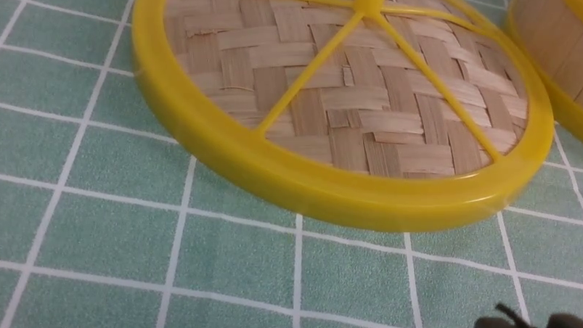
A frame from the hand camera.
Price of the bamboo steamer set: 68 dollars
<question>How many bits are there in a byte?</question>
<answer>Eight bits</answer>
<question>What's the depth to the spot at <422, 67> (inches)? Number only.</question>
<answer>12.3</answer>
<question>If you measured from the camera, would the spot at <531, 17> or the lid at <342, 83> be closer?</question>
<answer>lid at <342, 83></answer>
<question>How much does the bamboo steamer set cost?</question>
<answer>The bamboo steamer set costs 68 dollars.</answer>
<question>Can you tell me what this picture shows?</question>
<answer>A round woven lid with a yellow rim lies on a green surface with a white grid, with part of another yellow-rimmed item at the right edge.</answer>
<question>Range to the spot at <571, 48> (inches)? Number only.</question>
<answer>14.0</answer>
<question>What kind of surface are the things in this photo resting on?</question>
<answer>A green surface with white grid lines</answer>
<question>Seen from the camera, which is farther off, the spot at <321, 5> or the spot at <296, 205>?</question>
<answer>spot at <321, 5></answer>
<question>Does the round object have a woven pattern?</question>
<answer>Yes, it does</answer>
